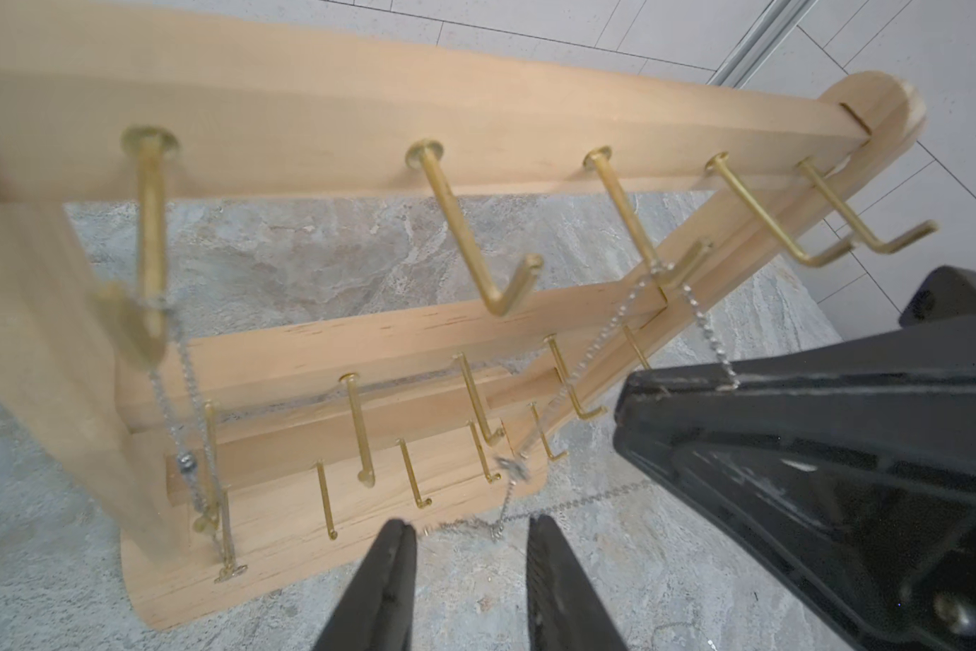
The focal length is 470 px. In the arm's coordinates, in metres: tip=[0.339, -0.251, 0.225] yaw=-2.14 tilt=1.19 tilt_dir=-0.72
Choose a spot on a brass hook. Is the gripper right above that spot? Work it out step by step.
Brass hook: at (423, 155)
Where the gripper would land: (333, 623)
Gap right in the picture ≈ -0.027 m (as if seen from straight overhead; perspective puts the point's pixel right of the landing spot)
Gap up in the picture ≈ 0.041 m
Picture right, in the arm's axes = (cos(yaw), sin(yaw)) = (cos(-2.14), sin(-2.14)) = (-0.539, -0.842)
Picture up, in the arm's axes = (-sin(yaw), cos(yaw)) = (0.842, -0.539)
Move = gap right × picture right + gap up × picture up = -0.027 × (-0.539, -0.842) + 0.041 × (0.842, -0.539) = (0.049, 0.001) m
Target = tip + move = (0.339, -0.251) + (0.049, 0.001) = (0.388, -0.250) m
Distance to move = √(0.049² + 0.001²) = 0.049 m
Lined up (within 0.02 m)? 0.049 ≥ 0.02, so no
